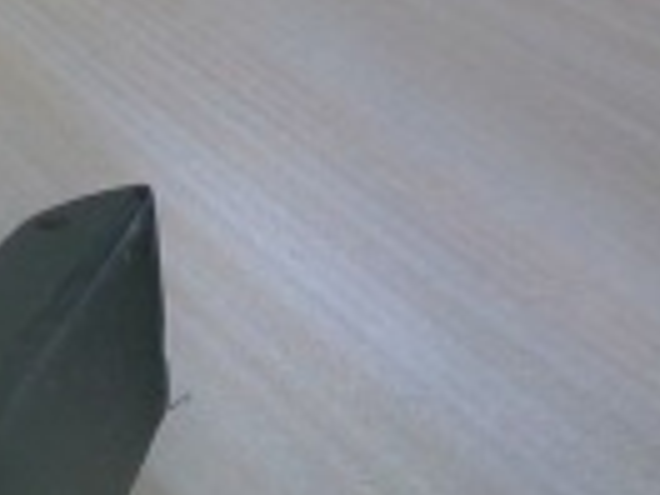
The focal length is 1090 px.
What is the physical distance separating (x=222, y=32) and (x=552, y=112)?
61 mm

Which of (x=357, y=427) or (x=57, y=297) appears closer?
(x=57, y=297)

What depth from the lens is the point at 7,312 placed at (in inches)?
3.14

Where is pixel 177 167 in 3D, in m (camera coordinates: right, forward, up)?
(-0.024, 0.177, 0.013)

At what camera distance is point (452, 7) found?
0.18 m

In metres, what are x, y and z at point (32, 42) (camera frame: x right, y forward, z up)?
(-0.053, 0.200, 0.037)

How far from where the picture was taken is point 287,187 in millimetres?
169

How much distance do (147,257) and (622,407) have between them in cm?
6.9

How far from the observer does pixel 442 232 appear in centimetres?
15.9

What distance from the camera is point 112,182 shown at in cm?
17.9

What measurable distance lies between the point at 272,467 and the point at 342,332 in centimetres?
2.1

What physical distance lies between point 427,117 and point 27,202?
0.07 metres

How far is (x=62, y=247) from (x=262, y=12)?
10.9 cm

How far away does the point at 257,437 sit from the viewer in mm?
150

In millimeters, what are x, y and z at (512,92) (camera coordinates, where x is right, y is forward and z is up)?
(29, 168, 24)

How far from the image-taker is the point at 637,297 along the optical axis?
5.73 inches

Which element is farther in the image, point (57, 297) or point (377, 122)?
point (377, 122)

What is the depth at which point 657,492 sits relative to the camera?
13.2cm

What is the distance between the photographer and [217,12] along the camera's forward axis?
192 millimetres

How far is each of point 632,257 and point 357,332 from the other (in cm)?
4.0
